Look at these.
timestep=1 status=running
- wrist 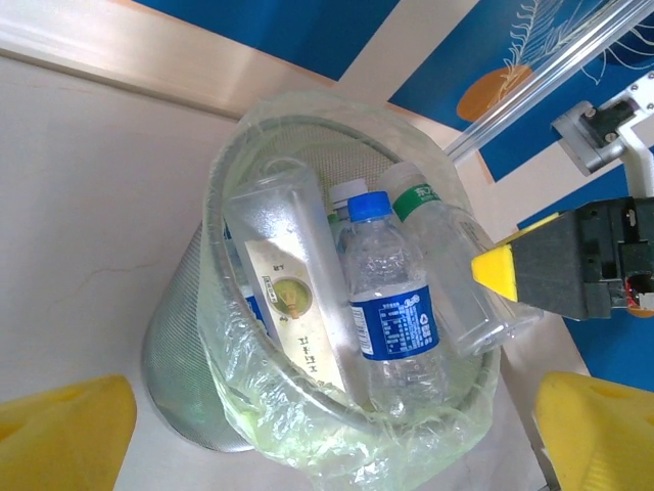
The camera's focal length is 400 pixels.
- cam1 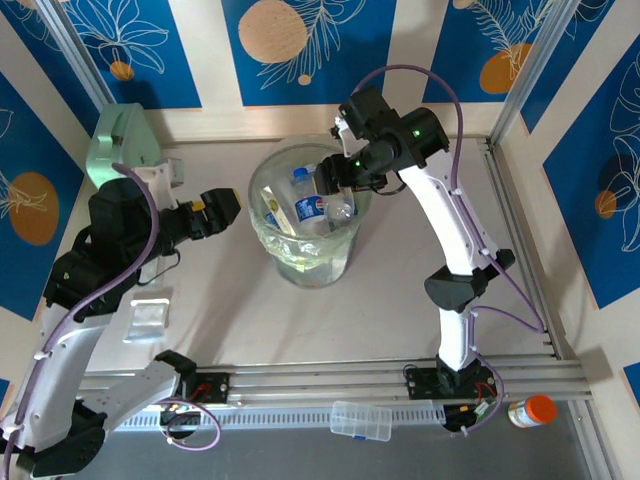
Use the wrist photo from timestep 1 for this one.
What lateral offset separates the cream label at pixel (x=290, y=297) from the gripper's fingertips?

That's 26 millimeters to the left.

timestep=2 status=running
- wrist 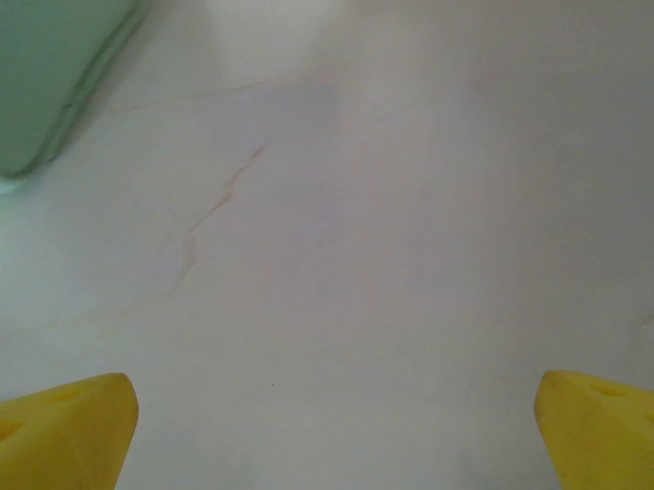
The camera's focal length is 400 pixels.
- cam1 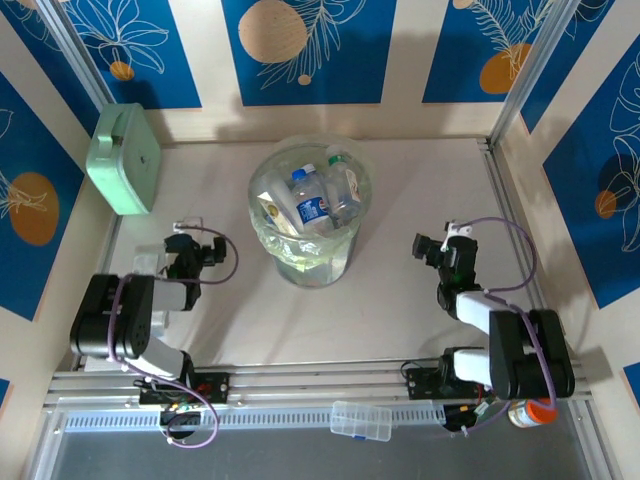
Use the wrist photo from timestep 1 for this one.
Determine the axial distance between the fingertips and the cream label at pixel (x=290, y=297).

149 millimeters in the pointing direction.

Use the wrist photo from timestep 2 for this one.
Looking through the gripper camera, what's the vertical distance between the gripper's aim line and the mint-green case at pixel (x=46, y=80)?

Around 58 millimeters up, I think.

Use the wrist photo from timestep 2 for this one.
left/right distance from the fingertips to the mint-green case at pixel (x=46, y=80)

For the mint-green case at pixel (x=46, y=80): 159 millimeters to the left.

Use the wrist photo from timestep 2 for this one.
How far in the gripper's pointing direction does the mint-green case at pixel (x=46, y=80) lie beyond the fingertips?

Around 168 millimeters to go.

